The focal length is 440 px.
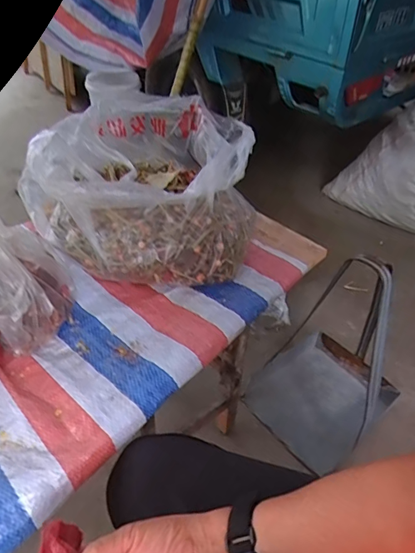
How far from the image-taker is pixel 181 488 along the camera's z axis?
442mm

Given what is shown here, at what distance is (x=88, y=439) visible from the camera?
0.489 meters

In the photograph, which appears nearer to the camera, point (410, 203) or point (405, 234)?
point (410, 203)

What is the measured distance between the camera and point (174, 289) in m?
0.683

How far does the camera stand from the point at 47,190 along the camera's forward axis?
613mm

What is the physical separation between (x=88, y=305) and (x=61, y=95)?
6.840 ft

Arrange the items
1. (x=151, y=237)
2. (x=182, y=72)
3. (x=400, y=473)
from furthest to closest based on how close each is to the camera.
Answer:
(x=182, y=72) > (x=151, y=237) > (x=400, y=473)

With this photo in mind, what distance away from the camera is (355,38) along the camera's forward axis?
1075 mm

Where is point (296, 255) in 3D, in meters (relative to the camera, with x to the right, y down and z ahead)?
(0.155, -0.036, 0.773)

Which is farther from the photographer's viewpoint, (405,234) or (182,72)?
(405,234)

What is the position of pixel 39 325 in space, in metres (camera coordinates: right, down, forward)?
(-0.215, 0.063, 0.565)

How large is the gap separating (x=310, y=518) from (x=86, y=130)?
2.065 feet

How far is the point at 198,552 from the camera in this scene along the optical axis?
14.64 inches

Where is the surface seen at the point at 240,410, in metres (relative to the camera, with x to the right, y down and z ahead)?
(0.080, 0.322, 1.057)

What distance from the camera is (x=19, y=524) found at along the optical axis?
435 mm

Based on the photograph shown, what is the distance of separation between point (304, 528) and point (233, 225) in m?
0.451

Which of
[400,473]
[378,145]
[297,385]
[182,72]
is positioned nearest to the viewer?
[400,473]

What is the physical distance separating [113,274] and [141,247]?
0.062m

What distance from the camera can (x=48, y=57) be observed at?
2.296 metres

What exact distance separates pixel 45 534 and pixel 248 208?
0.527 m

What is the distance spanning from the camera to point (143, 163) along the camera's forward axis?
32.24 inches

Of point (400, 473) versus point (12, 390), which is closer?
point (400, 473)

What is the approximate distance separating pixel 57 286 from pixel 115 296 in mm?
88
